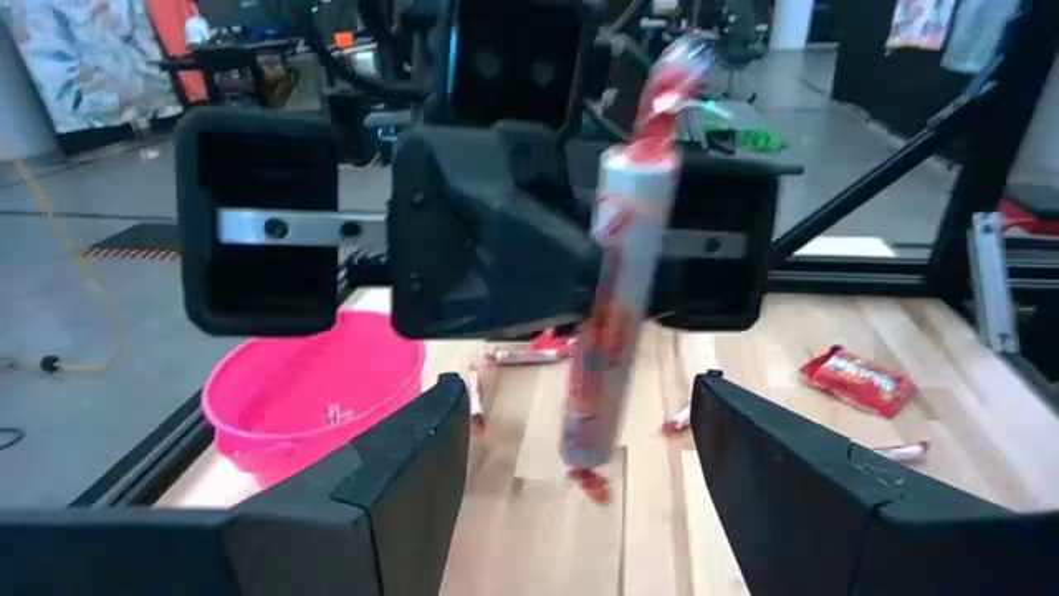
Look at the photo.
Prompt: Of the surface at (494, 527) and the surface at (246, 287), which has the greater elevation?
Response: It's the surface at (246, 287).

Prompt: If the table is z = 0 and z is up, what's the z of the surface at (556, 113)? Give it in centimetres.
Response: It's 29.0 cm up.

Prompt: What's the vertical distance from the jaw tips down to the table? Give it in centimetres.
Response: The tips are 25.7 cm up.

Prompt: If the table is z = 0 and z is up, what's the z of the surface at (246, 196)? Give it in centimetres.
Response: It's 28.1 cm up.

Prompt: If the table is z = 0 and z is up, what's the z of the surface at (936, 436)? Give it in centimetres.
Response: Its height is 0.0 cm.

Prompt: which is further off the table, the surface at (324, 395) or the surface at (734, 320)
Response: The surface at (734, 320) is higher.

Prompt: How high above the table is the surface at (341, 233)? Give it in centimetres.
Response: Its height is 26.9 cm.

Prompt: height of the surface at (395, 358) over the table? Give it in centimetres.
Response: It's 7.9 cm up.

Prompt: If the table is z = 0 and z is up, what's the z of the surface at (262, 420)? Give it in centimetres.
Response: It's 5.6 cm up.

